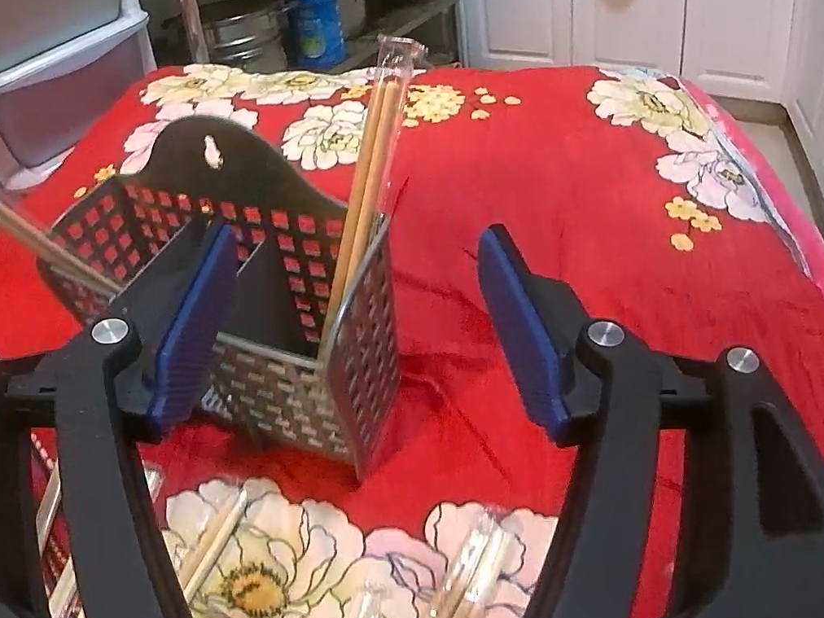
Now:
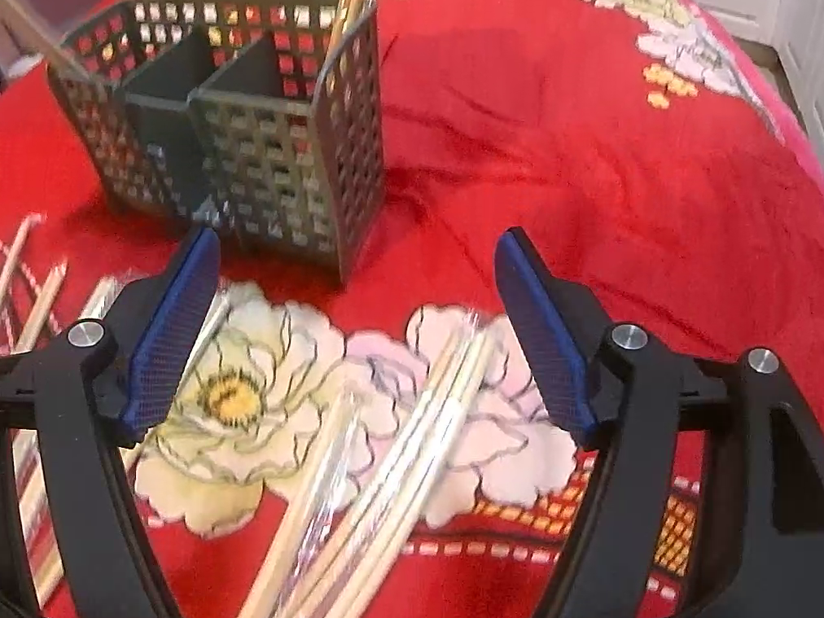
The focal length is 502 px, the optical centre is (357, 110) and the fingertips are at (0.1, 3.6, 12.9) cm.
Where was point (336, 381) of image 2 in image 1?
[357, 576]
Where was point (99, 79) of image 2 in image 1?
[93, 271]
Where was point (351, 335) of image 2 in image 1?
[370, 532]
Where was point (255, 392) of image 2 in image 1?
[277, 586]
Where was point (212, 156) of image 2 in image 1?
[219, 374]
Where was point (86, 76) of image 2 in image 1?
[80, 268]
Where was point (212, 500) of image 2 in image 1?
out of view
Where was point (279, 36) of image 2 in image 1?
[283, 239]
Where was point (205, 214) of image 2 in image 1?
[214, 406]
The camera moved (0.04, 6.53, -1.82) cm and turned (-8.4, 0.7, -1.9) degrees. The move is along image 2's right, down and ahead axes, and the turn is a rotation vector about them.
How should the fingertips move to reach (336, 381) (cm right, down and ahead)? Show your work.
In image 1: (357, 576)
Lens distortion: too large to triangulate
Depth ≈ 19.6 cm
Right of the camera ≈ -0.9 cm
Down from the camera ≈ 11.8 cm
Offset = (right, down, depth) − fingertips = (-0.9, 11.8, 19.6) − (0.1, 3.6, 12.9) = (-1.0, 8.2, 6.7) cm
Between the fingers? no
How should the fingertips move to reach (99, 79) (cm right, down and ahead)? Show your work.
In image 1: (93, 271)
Lens distortion: too large to triangulate
Depth ≈ 23.2 cm
Right of the camera ≈ -13.2 cm
Down from the camera ≈ -1.6 cm
Offset = (right, down, depth) − fingertips = (-13.2, -1.6, 23.2) − (0.1, 3.6, 12.9) = (-13.3, -5.2, 10.3) cm
Between the fingers? no
